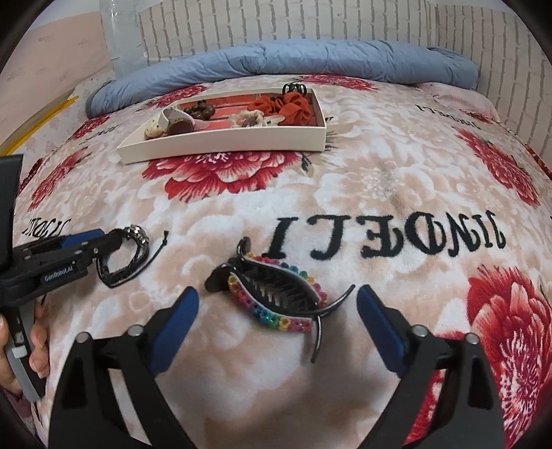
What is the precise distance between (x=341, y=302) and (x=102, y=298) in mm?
196

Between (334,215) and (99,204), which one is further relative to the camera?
(99,204)

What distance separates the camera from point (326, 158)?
25.3 cm

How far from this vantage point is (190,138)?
25.4 centimetres

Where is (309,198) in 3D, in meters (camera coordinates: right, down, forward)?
(0.032, -0.027, 0.205)

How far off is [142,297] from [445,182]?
34.9 centimetres

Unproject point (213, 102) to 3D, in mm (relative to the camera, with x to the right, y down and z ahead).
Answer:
(-147, -291, 420)

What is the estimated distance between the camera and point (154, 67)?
0.689m

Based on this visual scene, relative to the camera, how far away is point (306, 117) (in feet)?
1.000

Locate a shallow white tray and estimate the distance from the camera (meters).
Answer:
(223, 147), 0.266 meters

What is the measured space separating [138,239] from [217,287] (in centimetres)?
10.0

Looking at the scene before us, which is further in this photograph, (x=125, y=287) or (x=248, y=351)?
(x=125, y=287)

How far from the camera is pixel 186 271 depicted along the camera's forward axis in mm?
155

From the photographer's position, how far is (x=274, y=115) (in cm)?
29.2

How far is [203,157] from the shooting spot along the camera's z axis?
27.7 cm

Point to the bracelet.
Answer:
(127,256)

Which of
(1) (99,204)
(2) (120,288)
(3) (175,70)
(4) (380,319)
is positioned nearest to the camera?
(4) (380,319)

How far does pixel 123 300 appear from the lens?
134 millimetres

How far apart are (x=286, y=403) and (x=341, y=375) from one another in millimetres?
35
